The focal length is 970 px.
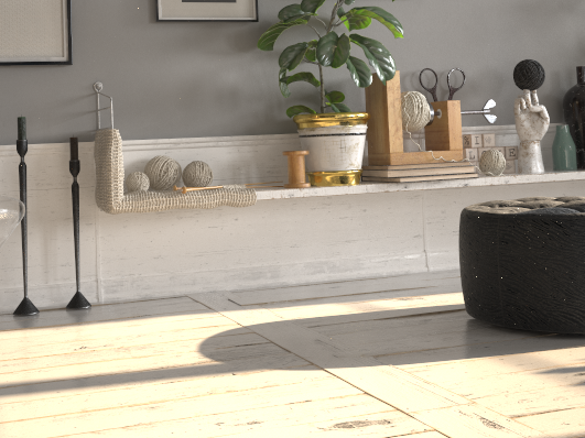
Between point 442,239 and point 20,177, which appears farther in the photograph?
point 442,239

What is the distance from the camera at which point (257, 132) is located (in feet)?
12.7

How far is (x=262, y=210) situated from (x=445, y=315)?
3.29 feet

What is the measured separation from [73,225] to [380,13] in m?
1.40

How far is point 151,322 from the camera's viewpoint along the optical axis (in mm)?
3226

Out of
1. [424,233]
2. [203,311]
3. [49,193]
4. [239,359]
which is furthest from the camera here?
[424,233]

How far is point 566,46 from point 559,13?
0.15 meters

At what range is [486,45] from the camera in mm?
4228

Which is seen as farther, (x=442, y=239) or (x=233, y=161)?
(x=442, y=239)

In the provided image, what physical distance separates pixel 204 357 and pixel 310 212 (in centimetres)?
138

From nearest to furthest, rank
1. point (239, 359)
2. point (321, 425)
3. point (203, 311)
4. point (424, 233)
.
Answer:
point (321, 425), point (239, 359), point (203, 311), point (424, 233)

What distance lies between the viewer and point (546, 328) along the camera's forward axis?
2.75 metres

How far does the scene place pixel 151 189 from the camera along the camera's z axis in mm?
3741

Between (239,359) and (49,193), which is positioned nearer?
(239,359)

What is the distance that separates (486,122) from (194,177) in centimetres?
139

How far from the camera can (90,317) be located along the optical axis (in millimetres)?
3367

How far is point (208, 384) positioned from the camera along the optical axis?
2391 mm

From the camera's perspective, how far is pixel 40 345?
293 centimetres

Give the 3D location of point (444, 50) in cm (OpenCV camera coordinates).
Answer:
(66, -73, 416)

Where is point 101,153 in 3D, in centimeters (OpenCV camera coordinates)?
(-68, -23, 349)

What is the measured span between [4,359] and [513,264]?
143 cm

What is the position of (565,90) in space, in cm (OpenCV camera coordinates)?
(123, -58, 438)

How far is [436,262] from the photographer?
4.18m
